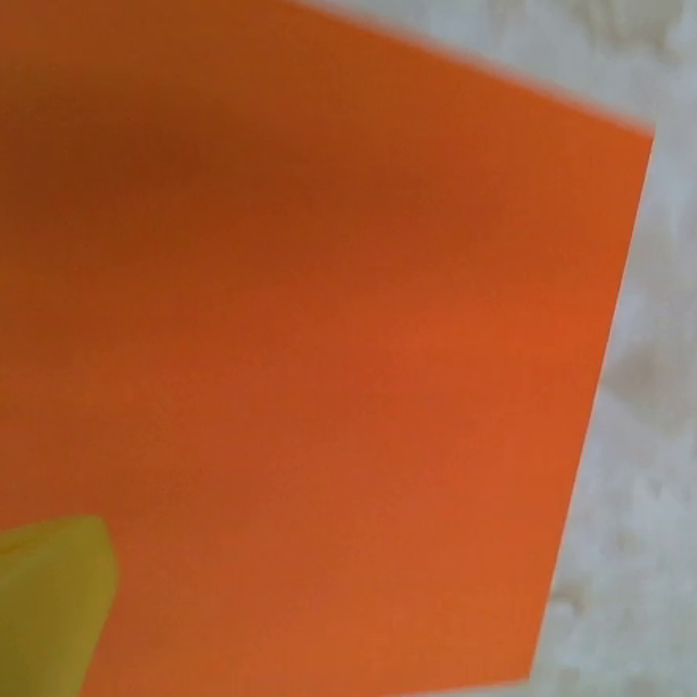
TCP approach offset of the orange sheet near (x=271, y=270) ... 0.077 m
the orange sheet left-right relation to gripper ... left
